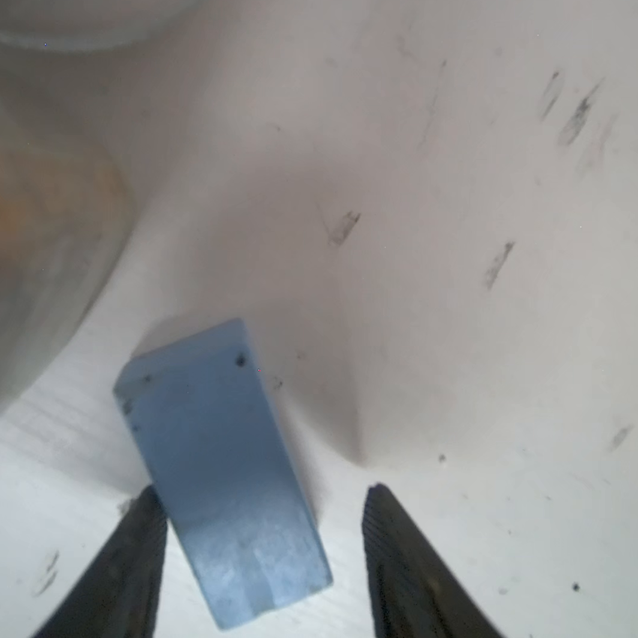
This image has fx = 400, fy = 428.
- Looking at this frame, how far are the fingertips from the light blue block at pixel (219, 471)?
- 0.7 inches
